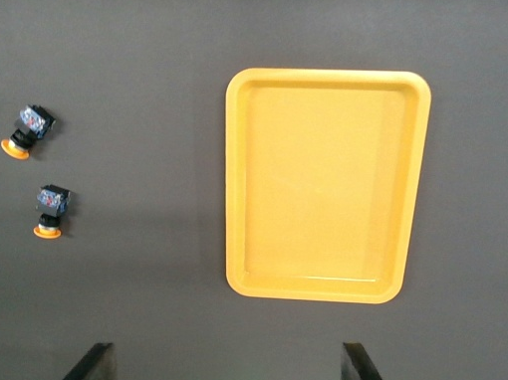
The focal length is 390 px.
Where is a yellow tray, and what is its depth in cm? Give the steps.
Position in the image: (325, 144)
Opposite edges: (323, 299), (328, 71)
Span in pixels = √((328 − 323)² + (299 − 71)²) = 228 px
Actual span ≈ 33.3 cm
Distance from the camera = focal length × actual span ÷ span in pixels = 390 × 33.3 ÷ 228 = 57.0 cm
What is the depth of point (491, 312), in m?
0.609
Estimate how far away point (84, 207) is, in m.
0.618
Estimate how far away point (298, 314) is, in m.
0.641
